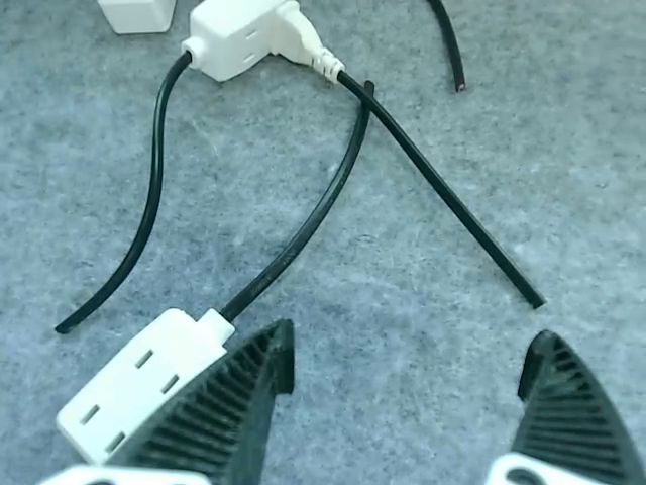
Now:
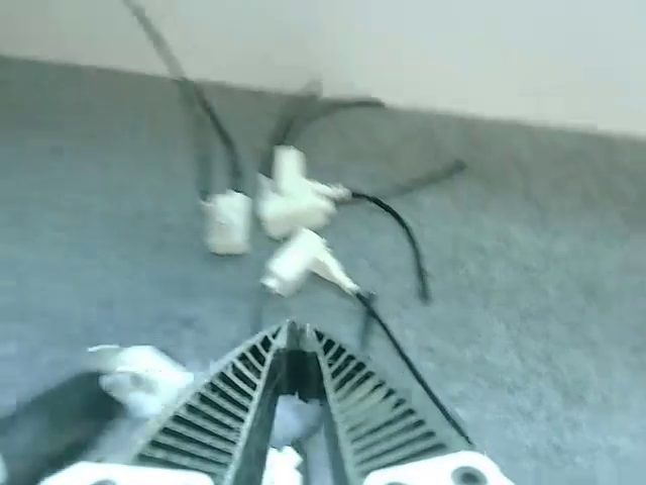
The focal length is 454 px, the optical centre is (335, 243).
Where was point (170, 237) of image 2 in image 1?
[45, 14]
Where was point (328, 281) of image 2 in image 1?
[298, 64]
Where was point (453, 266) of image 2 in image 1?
[505, 42]
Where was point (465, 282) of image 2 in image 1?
[526, 64]
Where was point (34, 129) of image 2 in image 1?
out of view
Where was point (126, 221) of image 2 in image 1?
out of view
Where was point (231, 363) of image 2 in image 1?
on the gripper
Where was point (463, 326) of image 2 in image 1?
[524, 127]
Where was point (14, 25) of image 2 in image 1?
out of view
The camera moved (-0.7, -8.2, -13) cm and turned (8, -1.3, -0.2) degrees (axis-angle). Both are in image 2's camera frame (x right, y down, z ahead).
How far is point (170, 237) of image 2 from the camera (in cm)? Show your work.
Match in image 1: (45, 14)
Lens distortion: small
With the camera's turn undone = (45, 14) rotated by (-8, 1.3, 0.2) degrees = (76, 90)
Parallax in y = 90 − 237 = -147 px
Pixels from centre = 90 − 243 = -153 px
Depth = (focal length × move down − pixels from centre × move ahead) ÷ parallax = (454 × (-8.2) − (-153) × (-13)) ÷ (-147) = (-3722.8 − 1989) ÷ (-147) = -5711.8 ÷ (-147) = 38.9 cm
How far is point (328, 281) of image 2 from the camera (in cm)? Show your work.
Match in image 1: (298, 64)
Lens distortion: small
With the camera's turn undone = (298, 64) rotated by (-8, 1.3, 0.2) degrees = (310, 134)
Parallax in y = 134 − 281 = -147 px
Pixels from centre = 134 − 243 = -109 px
Depth = (focal length × move down − pixels from centre × move ahead) ÷ parallax = (454 × (-8.2) − (-109) × (-13)) ÷ (-147) = (-3722.8 − 1417) ÷ (-147) = -5139.8 ÷ (-147) = 35.0 cm
